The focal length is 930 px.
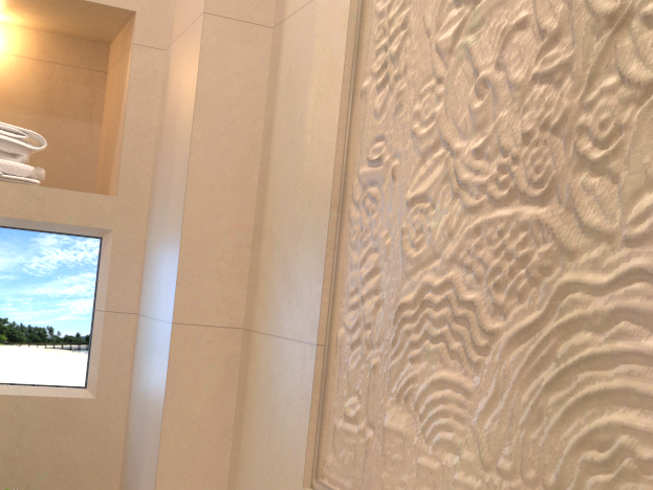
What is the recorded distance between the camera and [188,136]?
1949 mm

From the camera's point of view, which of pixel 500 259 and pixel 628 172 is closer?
pixel 628 172

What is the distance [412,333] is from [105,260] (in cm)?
113

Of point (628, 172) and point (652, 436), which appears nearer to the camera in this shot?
point (652, 436)

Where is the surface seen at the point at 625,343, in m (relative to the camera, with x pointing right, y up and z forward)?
(0.29, -0.10, 0.89)

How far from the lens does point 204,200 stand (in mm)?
1932

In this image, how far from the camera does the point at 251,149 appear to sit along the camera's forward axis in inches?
77.6

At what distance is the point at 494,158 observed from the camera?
1163mm

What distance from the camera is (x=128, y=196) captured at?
225 cm

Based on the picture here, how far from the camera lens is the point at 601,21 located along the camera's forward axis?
99cm

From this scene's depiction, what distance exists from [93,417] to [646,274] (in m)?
1.63

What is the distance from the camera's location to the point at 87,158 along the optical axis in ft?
8.47

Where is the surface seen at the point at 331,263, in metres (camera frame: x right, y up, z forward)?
(0.01, -0.03, 1.58)

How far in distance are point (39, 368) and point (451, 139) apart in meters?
1.31

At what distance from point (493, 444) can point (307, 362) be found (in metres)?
0.56

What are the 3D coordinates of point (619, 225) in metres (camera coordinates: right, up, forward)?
(0.29, 0.02, 0.92)

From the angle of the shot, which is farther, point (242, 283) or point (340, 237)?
point (242, 283)

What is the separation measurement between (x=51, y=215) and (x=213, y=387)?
594 mm

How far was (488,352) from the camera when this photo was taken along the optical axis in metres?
1.12

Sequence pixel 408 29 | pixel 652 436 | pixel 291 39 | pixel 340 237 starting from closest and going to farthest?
pixel 652 436 < pixel 408 29 < pixel 340 237 < pixel 291 39

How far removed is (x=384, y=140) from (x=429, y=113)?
156 millimetres

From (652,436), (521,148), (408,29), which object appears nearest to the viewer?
(652,436)

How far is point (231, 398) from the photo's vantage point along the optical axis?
1944 mm
